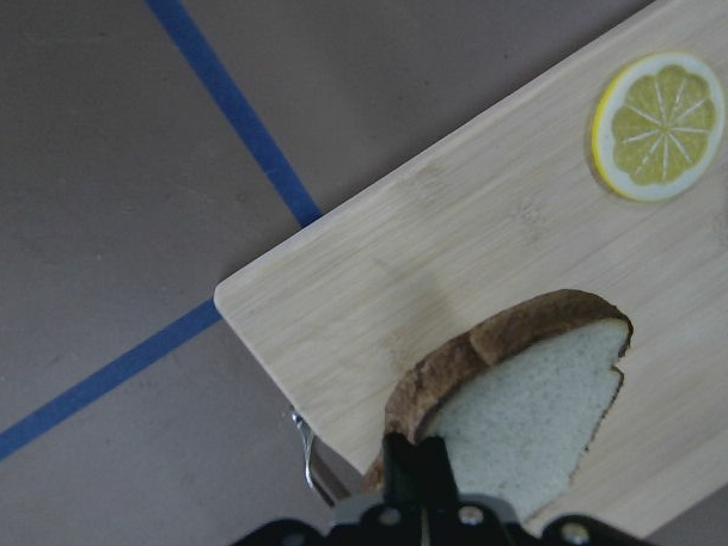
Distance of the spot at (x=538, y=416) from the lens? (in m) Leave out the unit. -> 0.15
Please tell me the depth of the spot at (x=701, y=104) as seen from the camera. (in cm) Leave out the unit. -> 22
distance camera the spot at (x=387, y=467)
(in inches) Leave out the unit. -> 6
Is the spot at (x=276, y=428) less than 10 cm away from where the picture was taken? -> no
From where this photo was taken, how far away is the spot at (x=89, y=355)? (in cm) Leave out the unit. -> 22
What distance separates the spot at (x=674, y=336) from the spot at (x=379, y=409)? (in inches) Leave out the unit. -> 6
